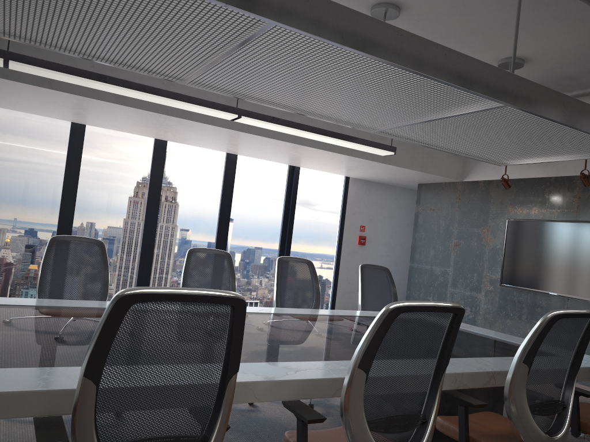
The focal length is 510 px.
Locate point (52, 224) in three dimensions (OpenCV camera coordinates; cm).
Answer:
(-329, 4, 693)

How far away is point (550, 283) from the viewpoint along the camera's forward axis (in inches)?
254

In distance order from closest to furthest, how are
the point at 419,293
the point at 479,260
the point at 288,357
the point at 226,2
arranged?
the point at 226,2
the point at 288,357
the point at 479,260
the point at 419,293

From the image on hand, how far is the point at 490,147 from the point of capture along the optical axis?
4396mm

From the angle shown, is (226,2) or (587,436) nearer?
(226,2)

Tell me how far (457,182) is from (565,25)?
4.05m

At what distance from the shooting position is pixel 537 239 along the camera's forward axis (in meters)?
6.68

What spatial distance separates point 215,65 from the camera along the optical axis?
3.07 m

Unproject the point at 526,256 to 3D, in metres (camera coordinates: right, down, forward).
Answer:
(3.07, 0.48, 6.79)

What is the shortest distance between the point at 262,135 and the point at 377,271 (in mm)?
2276

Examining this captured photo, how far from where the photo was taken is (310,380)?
2.17 meters

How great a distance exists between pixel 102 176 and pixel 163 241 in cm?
128

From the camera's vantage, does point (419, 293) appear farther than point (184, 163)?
Yes

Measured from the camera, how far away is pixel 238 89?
352 centimetres

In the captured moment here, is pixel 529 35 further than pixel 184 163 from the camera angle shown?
No

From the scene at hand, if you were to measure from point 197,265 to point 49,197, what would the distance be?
3.64 metres

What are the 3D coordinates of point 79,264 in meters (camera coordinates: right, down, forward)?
(-1.58, 0.32, 3.76)

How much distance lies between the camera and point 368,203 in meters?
9.47

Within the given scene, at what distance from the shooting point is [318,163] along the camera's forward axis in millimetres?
7958

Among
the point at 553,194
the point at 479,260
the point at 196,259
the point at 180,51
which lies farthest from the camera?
the point at 479,260

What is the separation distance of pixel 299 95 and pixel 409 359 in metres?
2.06

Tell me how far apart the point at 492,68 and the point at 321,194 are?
603cm

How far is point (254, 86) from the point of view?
3.41 metres
